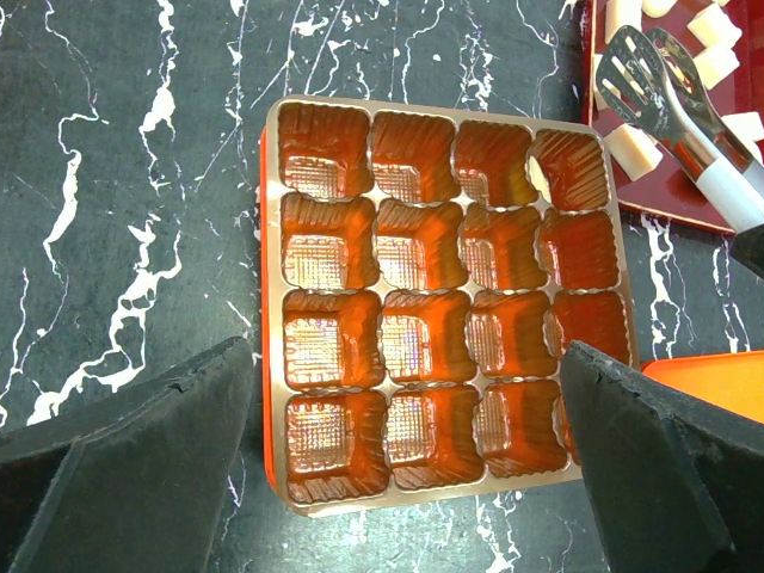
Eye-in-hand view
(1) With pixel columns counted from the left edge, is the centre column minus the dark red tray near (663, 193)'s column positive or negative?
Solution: negative
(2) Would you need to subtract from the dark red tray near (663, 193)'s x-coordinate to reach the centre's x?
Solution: yes
